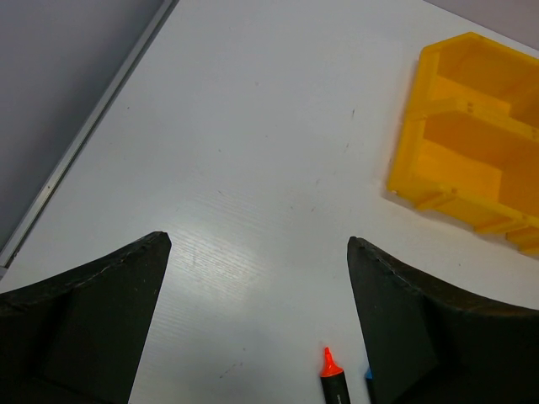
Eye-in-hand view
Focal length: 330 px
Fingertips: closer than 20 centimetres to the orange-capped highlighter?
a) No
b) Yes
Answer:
a)
